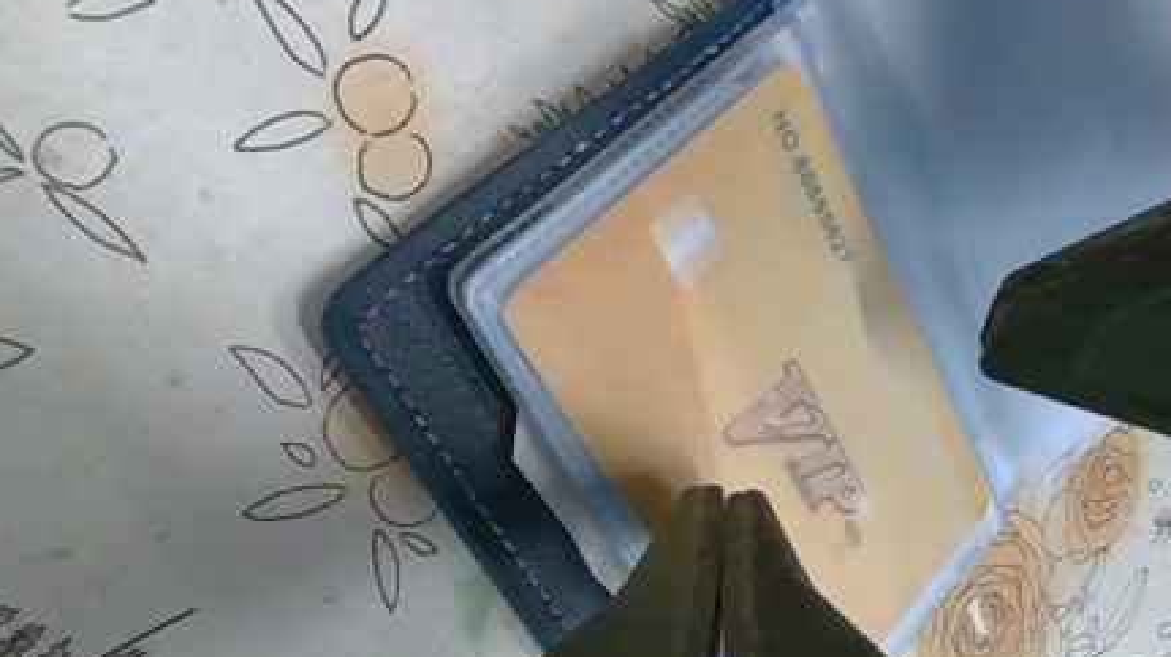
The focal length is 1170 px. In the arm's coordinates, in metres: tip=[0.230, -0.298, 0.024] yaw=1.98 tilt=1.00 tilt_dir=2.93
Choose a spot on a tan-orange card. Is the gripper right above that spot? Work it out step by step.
Tan-orange card: pixel (715, 332)
Going straight down, the gripper lands at: (644, 484)
Gap right in the image ≈ 0.003 m
Gap up in the image ≈ 0.022 m
Image right, in the arm's axes = (cos(yaw), sin(yaw)) = (cos(1.98), sin(1.98)) = (-0.398, 0.917)
Image up, in the arm's axes = (-sin(yaw), cos(yaw)) = (-0.917, -0.398)
Move = gap right * image right + gap up * image up = 0.003 * (-0.398, 0.917) + 0.022 * (-0.917, -0.398) = (-0.021, -0.006) m
Goal = tip + move = (0.230, -0.298) + (-0.021, -0.006) = (0.209, -0.304) m
Length of the move = sqrt((-0.021)^2 + (-0.006)^2) = 0.022 m
Lined up (within 0.02 m)? 0.022 >= 0.02, so no
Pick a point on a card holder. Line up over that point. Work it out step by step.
Card holder: pixel (395, 332)
Going straight down, the gripper lands at: (644, 484)
Gap right in the image ≈ -0.038 m
Gap up in the image ≈ 0.024 m
Image right, in the arm's axes = (cos(yaw), sin(yaw)) = (cos(1.98), sin(1.98)) = (-0.398, 0.917)
Image up, in the arm's axes = (-sin(yaw), cos(yaw)) = (-0.917, -0.398)
Move = gap right * image right + gap up * image up = -0.038 * (-0.398, 0.917) + 0.024 * (-0.917, -0.398) = (-0.007, -0.044) m
Goal = tip + move = (0.230, -0.298) + (-0.007, -0.044) = (0.223, -0.342) m
Length of the move = sqrt((-0.007)^2 + (-0.044)^2) = 0.045 m
Lined up to begin with (within 0.02 m)? 0.045 >= 0.02, so no
